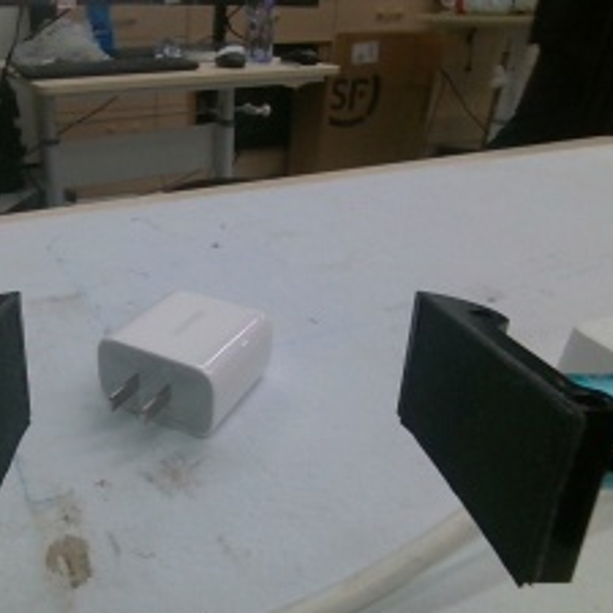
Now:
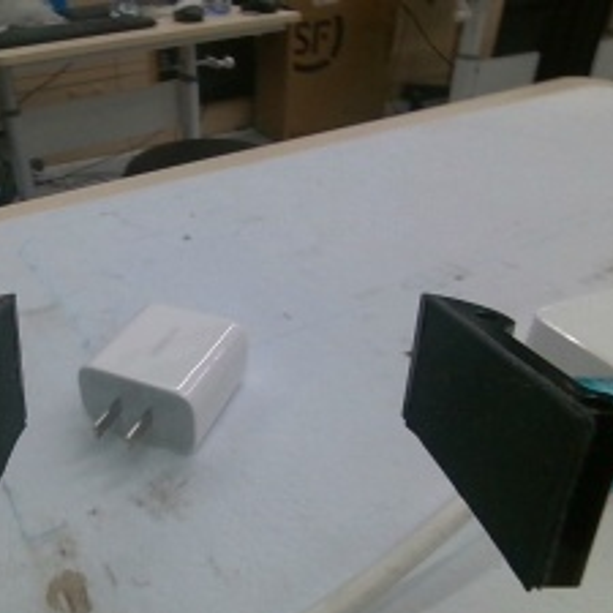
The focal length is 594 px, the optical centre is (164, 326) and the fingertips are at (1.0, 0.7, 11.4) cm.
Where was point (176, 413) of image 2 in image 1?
[195, 391]
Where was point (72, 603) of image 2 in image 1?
[71, 567]
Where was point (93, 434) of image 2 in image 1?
[109, 407]
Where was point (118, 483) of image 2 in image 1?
[129, 458]
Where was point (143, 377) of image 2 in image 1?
[164, 352]
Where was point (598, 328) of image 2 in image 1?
out of view
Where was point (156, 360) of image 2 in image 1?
[179, 339]
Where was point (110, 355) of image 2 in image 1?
[132, 331]
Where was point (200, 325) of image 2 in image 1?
[226, 312]
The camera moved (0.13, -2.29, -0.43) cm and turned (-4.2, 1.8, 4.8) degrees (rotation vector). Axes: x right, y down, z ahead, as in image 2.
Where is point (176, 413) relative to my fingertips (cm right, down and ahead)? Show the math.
Match in image 1: (195, 391)
Lens distortion: small
Corrected for the turn = (195, 391) rotated by (4.2, -1.8, -4.8) degrees = (180, 345)
Parallax in y = 345 - 413 = -68 px
Pixels from centre = 345 - 326 = 19 px
Depth = (focal length · move down - pixels from centre · move ahead) / parallax = (594 · (-2.29) - 19 · (-0.43)) / (-68) = (-1360.26 - (-8.17)) / (-68) = -1352.09 / (-68) = 19.9 cm
Right of the camera = (x - centre x) · depth / focal length = (176 - 164) · 19.9 / 594 = 0.4 cm
Down from the camera = (y - centre y) · depth / focal length = (413 - 326) · 19.9 / 594 = 2.9 cm
Offset = (right, down, depth) - fingertips = (0.4, 2.9, 19.9) - (1.0, 0.7, 11.4) = (-0.6, 2.2, 8.5) cm
Between the fingers? no
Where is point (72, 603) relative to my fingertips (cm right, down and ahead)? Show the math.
Match in image 1: (71, 567)
Lens distortion: small
Corrected for the turn = (71, 567) rotated by (4.2, -1.8, -4.8) degrees = (73, 526)
Parallax in y = 526 - 603 = -77 px
Pixels from centre = 526 - 326 = 200 px
Depth = (focal length · move down - pixels from centre · move ahead) / parallax = (594 · (-2.29) - 200 · (-0.43)) / (-77) = (-1360.26 - (-86)) / (-77) = -1274.26 / (-77) = 16.5 cm
Right of the camera = (x - centre x) · depth / focal length = (72 - 164) · 16.5 / 594 = -2.6 cm
Down from the camera = (y - centre y) · depth / focal length = (603 - 326) · 16.5 / 594 = 7.7 cm
Offset = (right, down, depth) - fingertips = (-2.6, 7.7, 16.5) - (1.0, 0.7, 11.4) = (-3.6, 7.0, 5.1) cm
Between the fingers? no
